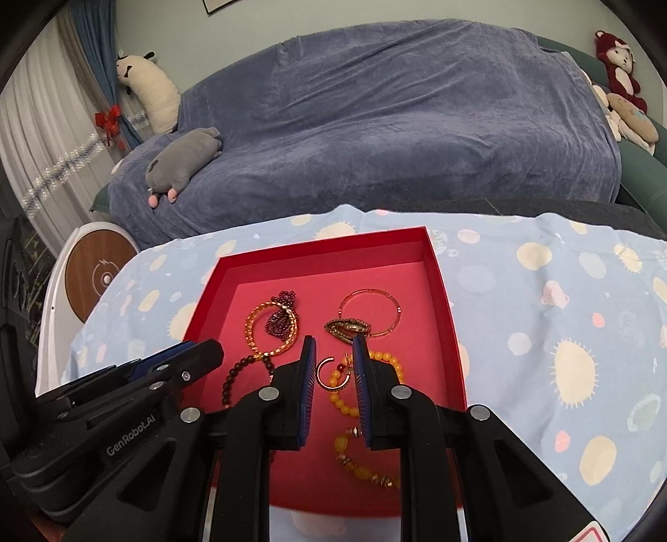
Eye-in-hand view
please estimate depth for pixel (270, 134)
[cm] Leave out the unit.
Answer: 103.4
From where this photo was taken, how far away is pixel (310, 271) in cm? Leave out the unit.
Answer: 29.7
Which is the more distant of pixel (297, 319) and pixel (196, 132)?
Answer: pixel (196, 132)
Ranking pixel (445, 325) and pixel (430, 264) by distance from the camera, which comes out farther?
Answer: pixel (430, 264)
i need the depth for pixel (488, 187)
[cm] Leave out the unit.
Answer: 65.9
